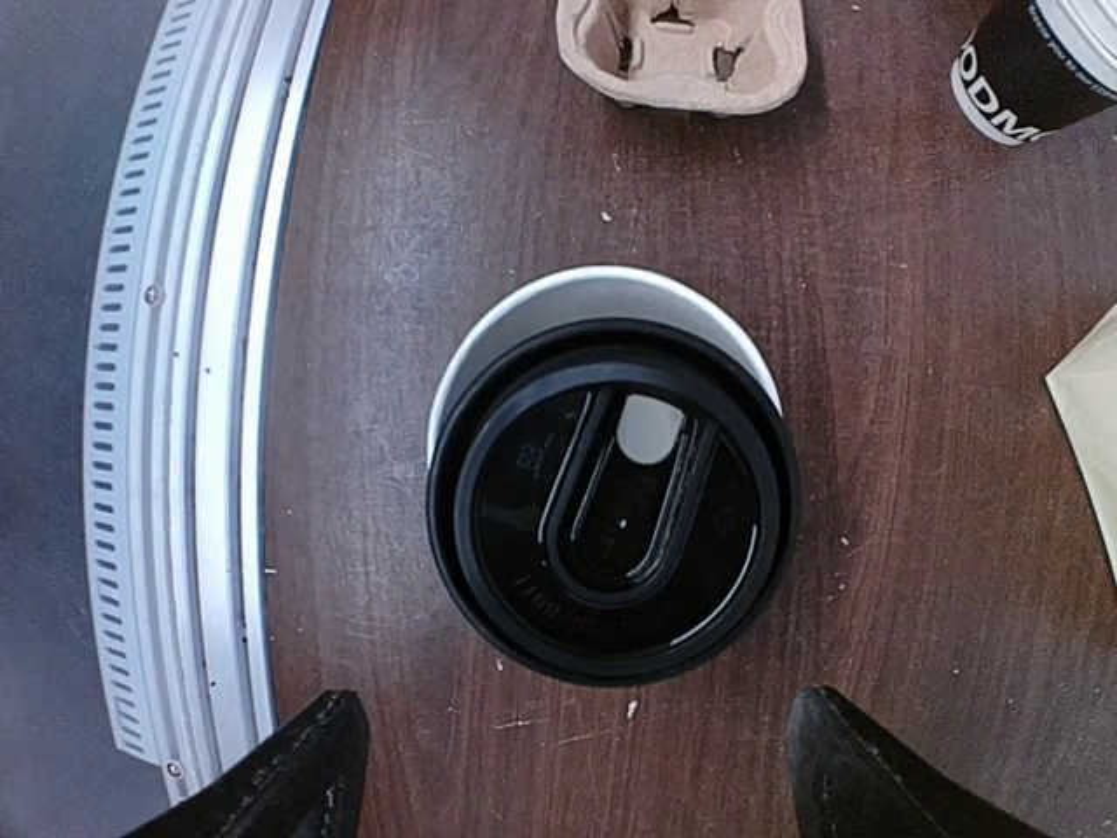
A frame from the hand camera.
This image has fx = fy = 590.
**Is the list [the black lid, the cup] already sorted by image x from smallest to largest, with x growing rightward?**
yes

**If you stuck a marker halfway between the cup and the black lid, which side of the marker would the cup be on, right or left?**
right

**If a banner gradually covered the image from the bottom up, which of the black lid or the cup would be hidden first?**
the black lid

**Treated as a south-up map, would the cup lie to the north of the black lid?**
no

